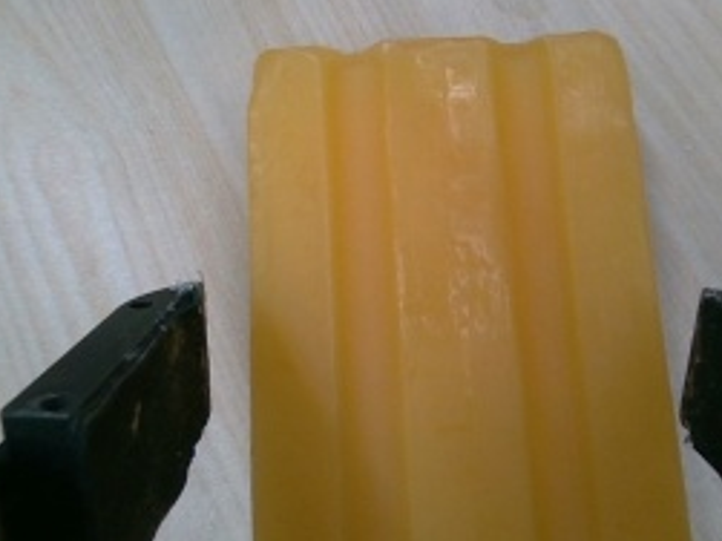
Which has more distance from the camera: the spot at (237,539) or the spot at (484,404)?
Answer: spot at (237,539)
